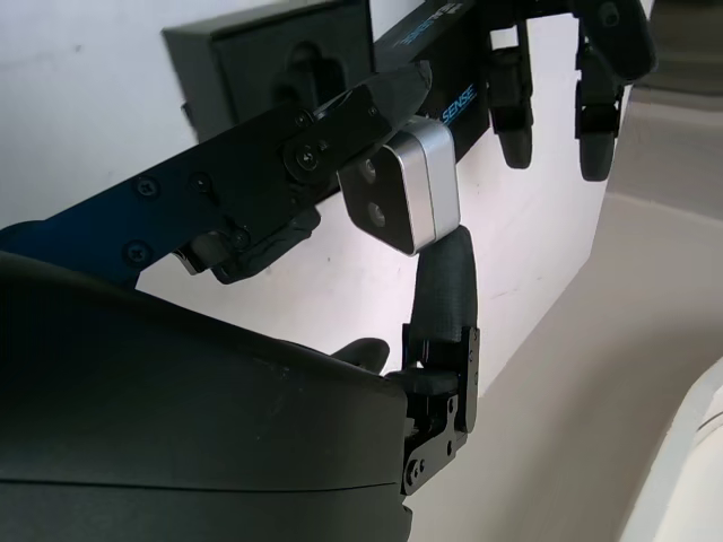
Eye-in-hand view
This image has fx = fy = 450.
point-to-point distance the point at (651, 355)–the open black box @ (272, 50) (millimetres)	809
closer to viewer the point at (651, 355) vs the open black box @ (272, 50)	open black box @ (272, 50)
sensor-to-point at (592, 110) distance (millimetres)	258
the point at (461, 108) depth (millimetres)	284
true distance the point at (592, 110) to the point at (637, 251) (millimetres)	774
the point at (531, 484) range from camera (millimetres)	653
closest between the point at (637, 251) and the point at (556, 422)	point at (556, 422)
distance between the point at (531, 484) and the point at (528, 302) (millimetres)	273
